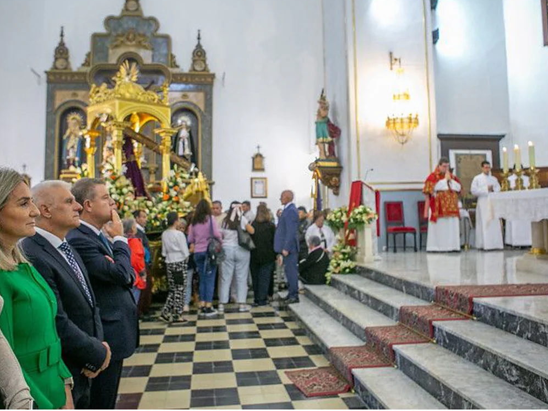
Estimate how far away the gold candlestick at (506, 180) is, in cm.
669.5
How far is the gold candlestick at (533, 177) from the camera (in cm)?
623.4
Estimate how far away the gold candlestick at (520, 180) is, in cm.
649.6
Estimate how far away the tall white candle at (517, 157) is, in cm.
601.2
